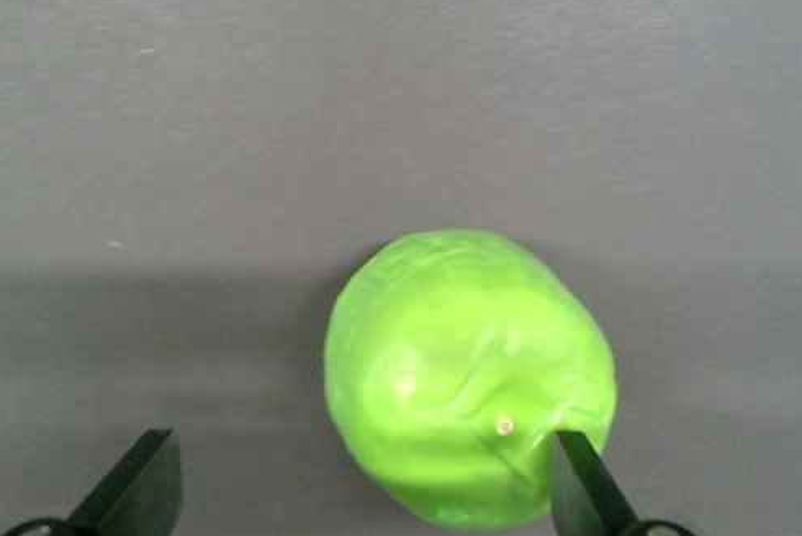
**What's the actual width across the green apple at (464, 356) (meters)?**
0.065 meters.

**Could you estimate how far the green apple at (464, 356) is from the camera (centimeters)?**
13.9 centimeters.

